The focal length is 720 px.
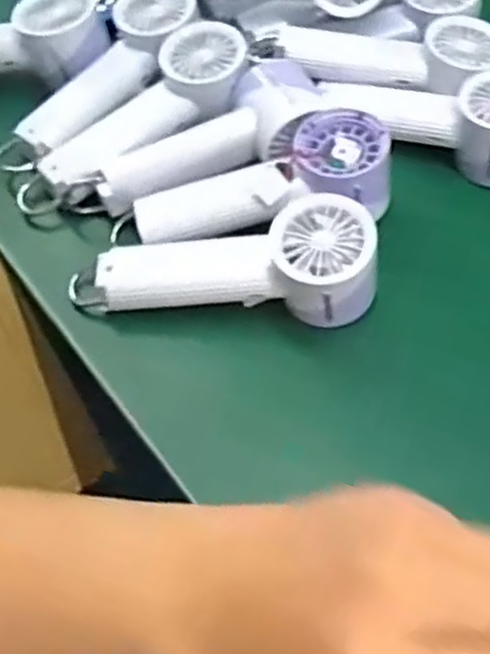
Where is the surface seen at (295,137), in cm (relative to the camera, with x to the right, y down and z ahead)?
(3.4, -12.8, 47.7)

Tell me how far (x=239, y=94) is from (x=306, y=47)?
2.89 inches

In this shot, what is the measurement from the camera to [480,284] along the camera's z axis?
56.9 cm

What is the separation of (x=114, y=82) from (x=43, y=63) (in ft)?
0.200

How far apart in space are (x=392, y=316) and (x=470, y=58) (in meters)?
0.209

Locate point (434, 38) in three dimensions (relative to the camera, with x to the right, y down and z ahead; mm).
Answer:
(144, -220, 524)

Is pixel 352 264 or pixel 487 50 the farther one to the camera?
pixel 487 50

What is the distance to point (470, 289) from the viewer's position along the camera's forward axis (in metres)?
0.572

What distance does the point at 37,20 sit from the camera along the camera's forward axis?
54.4cm

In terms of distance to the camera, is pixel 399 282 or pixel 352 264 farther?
pixel 399 282

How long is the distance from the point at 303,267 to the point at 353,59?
209mm

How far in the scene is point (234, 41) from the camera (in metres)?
0.518

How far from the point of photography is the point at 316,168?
1.543 feet

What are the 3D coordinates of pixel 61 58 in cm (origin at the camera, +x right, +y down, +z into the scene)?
(-13.9, -20.5, 54.5)

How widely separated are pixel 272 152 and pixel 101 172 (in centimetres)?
11.7

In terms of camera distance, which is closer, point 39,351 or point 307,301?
point 307,301

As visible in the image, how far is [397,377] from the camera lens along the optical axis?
57.7 centimetres

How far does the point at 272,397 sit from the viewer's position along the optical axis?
58.7 cm

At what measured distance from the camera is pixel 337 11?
54.1cm

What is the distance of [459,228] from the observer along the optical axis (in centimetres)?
57.0

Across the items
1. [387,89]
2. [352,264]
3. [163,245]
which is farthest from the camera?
[387,89]

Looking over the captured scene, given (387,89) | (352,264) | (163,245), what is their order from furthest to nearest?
(387,89)
(163,245)
(352,264)

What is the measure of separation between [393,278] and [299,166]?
15.2 cm
